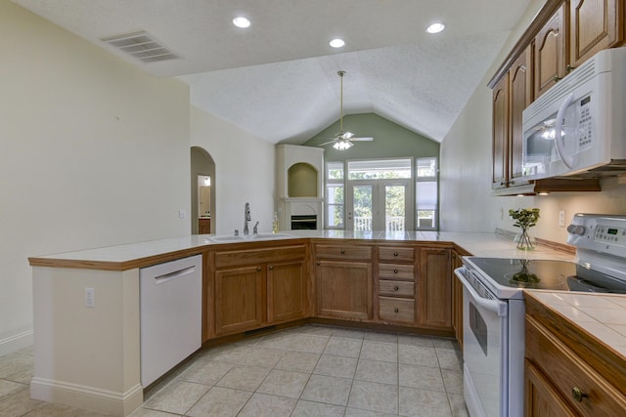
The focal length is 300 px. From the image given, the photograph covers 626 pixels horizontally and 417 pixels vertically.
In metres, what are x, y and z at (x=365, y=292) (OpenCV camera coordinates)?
(0.49, 0.79, 2.85)

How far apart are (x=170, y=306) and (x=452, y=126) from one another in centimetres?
552

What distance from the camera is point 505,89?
2217 millimetres

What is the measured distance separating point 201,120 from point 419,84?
3.56m

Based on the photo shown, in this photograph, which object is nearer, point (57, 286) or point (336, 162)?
point (57, 286)

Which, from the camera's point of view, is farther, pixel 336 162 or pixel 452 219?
pixel 336 162

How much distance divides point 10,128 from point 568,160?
353 centimetres

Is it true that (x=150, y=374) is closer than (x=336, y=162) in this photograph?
Yes

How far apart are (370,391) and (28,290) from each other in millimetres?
2801

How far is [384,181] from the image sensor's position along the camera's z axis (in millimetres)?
8445

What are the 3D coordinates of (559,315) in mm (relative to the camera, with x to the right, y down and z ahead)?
(725, 316, 894)

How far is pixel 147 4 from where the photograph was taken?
2.20 metres

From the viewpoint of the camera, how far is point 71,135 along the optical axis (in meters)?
2.72

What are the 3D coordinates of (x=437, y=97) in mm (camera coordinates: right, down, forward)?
(1952, -1746, 4770)

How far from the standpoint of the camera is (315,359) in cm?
240

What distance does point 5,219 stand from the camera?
232cm

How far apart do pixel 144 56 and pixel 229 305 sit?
8.26 feet

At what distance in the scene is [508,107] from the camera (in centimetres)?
215

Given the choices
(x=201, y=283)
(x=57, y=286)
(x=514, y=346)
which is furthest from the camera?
(x=201, y=283)

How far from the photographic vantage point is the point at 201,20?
2400mm

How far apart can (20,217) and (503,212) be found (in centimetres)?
421

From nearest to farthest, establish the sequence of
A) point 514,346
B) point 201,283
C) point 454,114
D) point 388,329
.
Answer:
point 514,346 → point 201,283 → point 388,329 → point 454,114

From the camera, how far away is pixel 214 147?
551 centimetres
